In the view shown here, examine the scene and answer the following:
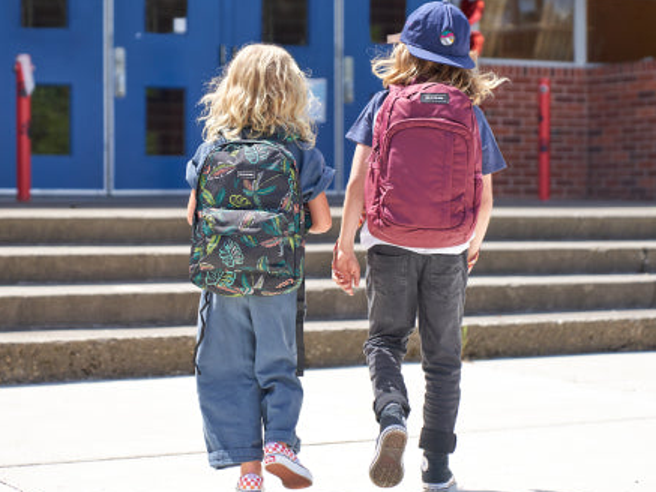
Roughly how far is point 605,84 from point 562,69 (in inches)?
18.6

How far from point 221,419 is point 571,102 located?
924cm

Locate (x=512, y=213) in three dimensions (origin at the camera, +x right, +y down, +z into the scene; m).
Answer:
(1.23, -0.21, 8.07)

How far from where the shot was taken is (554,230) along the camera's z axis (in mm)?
7977

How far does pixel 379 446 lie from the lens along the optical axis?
3.67 meters

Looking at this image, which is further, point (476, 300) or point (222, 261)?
point (476, 300)

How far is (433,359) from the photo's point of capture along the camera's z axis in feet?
12.7

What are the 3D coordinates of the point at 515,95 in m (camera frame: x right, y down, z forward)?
(1.84, -1.48, 11.87)

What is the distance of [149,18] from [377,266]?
702cm

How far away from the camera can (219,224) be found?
3681 millimetres

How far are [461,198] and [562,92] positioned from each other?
28.9 feet

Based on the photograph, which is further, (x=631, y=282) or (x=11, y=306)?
(x=631, y=282)

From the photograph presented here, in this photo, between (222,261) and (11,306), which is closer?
(222,261)

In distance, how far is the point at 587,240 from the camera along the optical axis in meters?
8.07

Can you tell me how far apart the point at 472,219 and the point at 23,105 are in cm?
561

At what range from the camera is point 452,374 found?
3.86 meters

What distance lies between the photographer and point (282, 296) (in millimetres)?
3776

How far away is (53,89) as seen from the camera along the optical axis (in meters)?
10.1

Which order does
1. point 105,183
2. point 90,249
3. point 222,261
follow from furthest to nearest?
point 105,183, point 90,249, point 222,261

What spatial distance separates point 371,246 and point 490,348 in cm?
285

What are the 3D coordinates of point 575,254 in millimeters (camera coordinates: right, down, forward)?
(1556, 52, 7632)

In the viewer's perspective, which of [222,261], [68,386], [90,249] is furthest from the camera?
[90,249]

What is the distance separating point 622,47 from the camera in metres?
12.6
